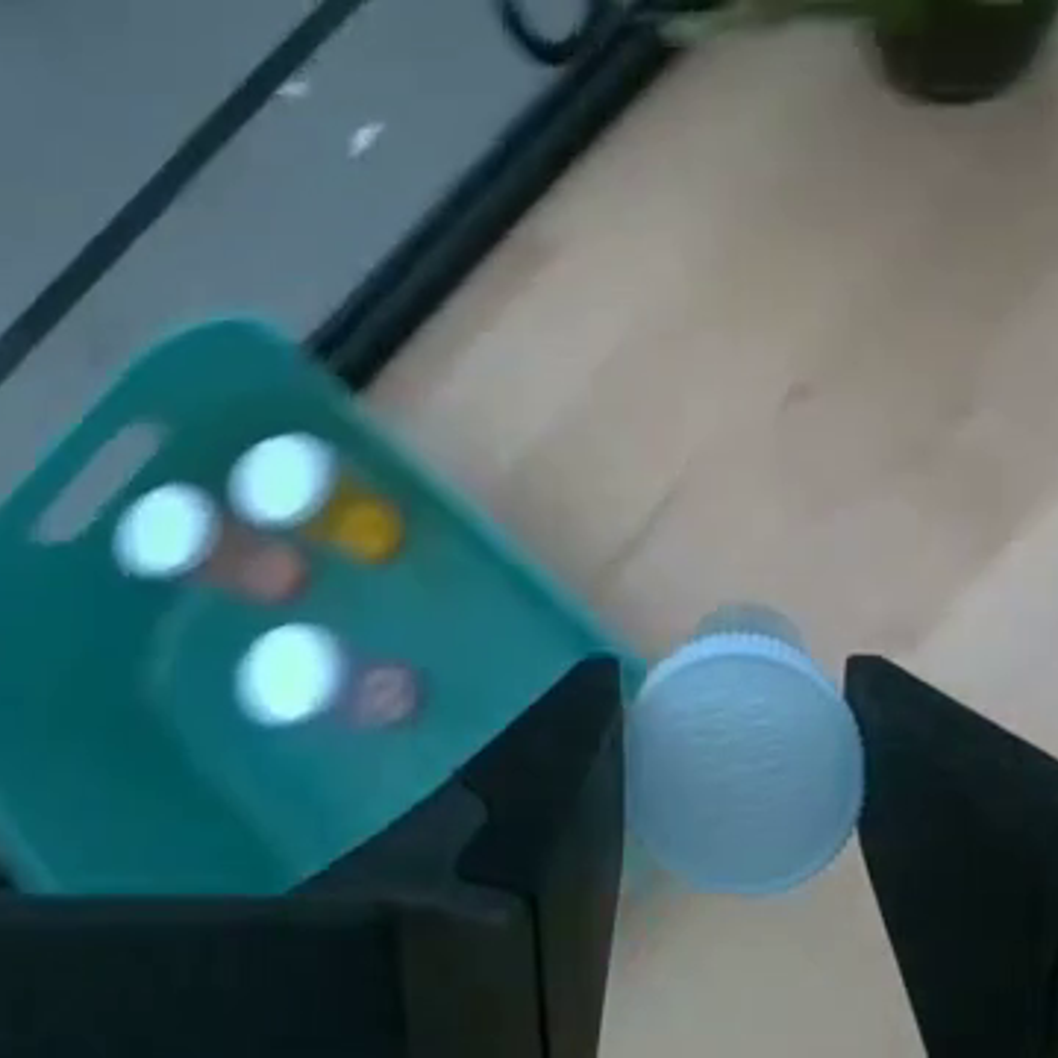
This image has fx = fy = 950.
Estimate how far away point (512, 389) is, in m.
0.335
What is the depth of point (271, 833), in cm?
30.5
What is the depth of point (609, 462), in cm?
32.0
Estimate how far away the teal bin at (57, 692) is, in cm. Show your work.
True span ≈ 16.1 cm
Edge pixels: (16, 875), (413, 465)
Span in pixels = √((413 − 16)² + (875 − 465)²) = 571 px
Distance = focal length × true span ÷ span in pixels = 950 × 16.1 ÷ 571 = 26.8 cm
